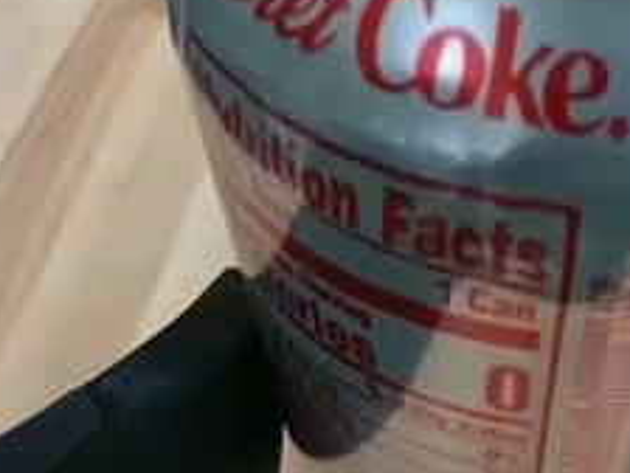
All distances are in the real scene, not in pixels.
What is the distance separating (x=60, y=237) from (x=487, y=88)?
1.181 ft

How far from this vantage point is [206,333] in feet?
0.297

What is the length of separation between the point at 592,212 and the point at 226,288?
0.053m

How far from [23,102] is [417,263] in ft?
1.280

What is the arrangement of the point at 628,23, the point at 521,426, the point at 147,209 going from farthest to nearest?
the point at 147,209 > the point at 521,426 > the point at 628,23

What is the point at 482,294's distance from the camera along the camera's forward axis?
0.197ft

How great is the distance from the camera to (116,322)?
38.1 centimetres

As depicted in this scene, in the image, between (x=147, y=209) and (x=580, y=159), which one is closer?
(x=580, y=159)

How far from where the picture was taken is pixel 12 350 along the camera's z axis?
0.371 metres

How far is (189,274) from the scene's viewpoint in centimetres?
39.4

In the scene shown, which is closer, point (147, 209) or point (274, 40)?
point (274, 40)

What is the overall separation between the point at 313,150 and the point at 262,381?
0.037m

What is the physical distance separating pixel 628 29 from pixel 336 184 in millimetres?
21

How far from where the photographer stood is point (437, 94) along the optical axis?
0.053 metres

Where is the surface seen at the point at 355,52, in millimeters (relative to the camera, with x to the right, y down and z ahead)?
(3, -11, 55)

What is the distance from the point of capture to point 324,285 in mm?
68

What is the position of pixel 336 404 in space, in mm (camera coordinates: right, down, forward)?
(2, 14, 80)

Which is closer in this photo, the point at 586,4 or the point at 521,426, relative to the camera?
the point at 586,4

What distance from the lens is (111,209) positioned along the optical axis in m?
0.404

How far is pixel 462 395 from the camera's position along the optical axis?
69 mm

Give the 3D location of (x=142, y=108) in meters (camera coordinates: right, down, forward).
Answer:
(-0.075, -0.058, 0.429)

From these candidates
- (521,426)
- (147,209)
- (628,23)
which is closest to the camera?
(628,23)

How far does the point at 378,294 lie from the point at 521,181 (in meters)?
0.016
